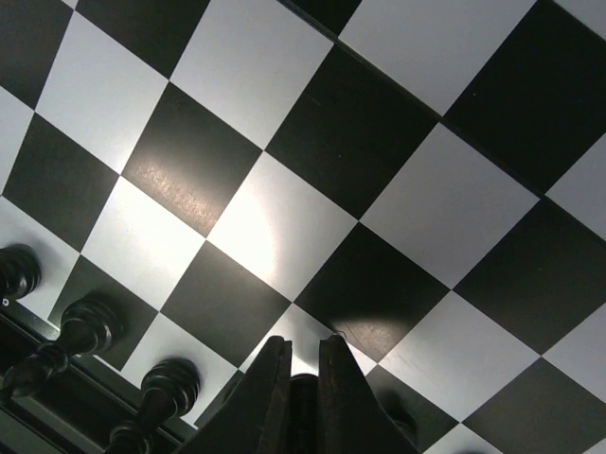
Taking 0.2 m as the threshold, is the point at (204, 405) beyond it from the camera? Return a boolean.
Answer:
false
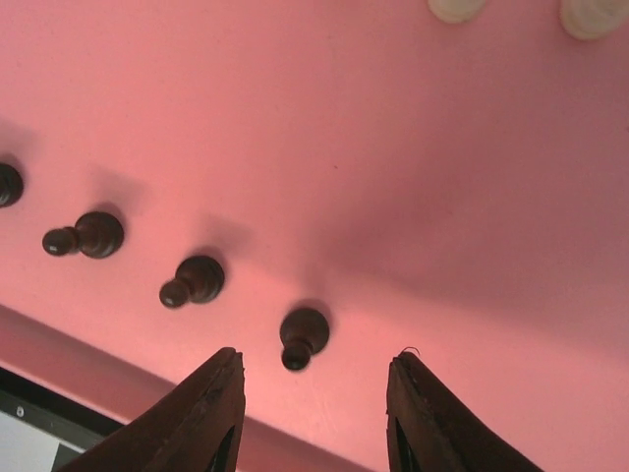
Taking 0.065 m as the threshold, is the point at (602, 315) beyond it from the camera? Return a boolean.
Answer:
true
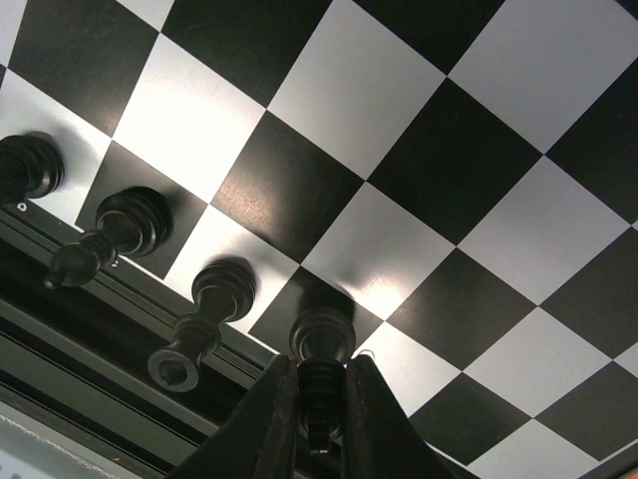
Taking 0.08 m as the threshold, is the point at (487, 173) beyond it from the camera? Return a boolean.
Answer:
true
